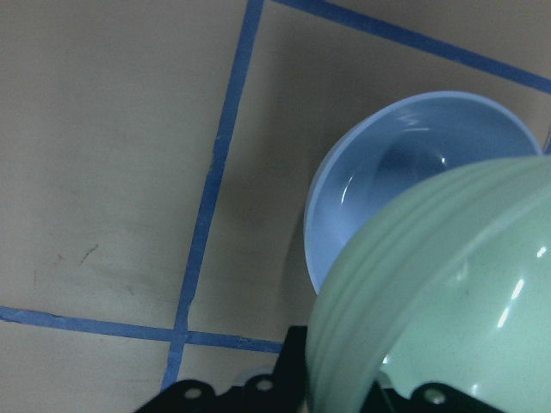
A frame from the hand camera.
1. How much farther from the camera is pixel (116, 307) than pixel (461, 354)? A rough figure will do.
11 centimetres
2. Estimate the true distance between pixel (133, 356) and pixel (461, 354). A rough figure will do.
22 centimetres
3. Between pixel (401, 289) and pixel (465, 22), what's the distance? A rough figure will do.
25 centimetres
